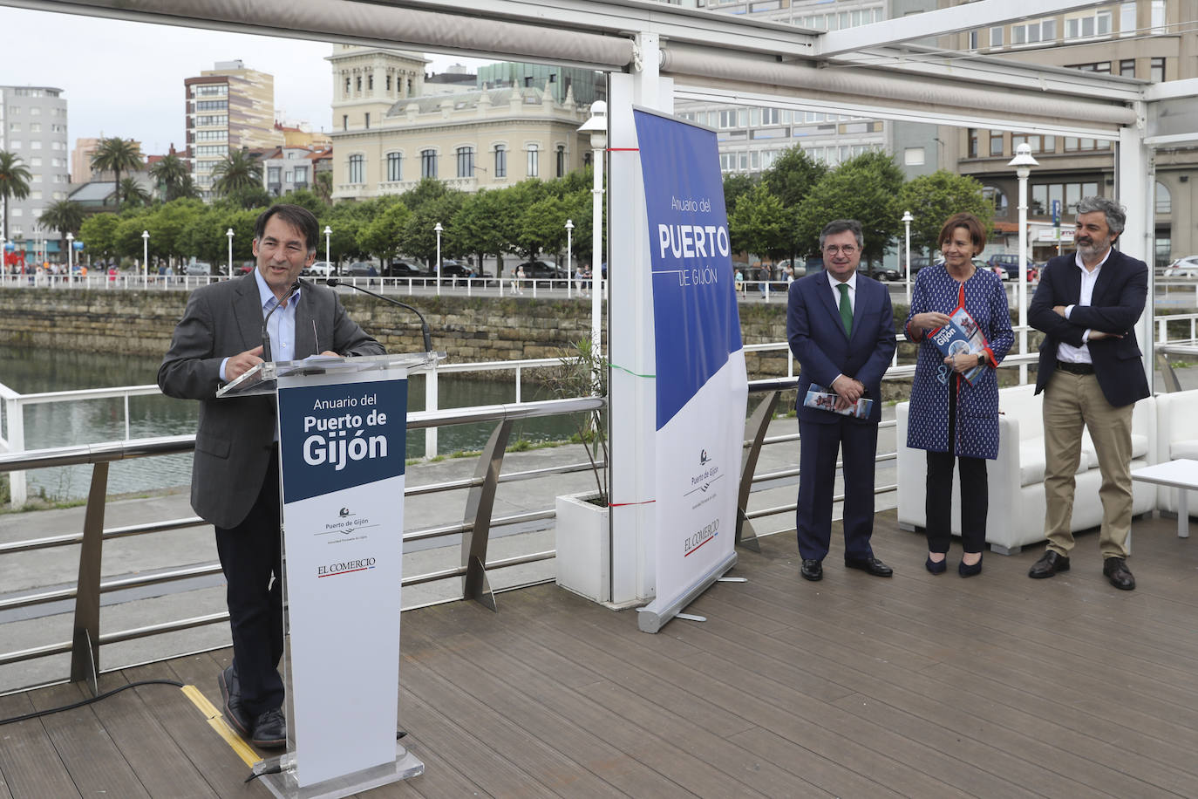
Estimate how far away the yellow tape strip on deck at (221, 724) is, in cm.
328.1
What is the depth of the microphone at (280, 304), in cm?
267.6
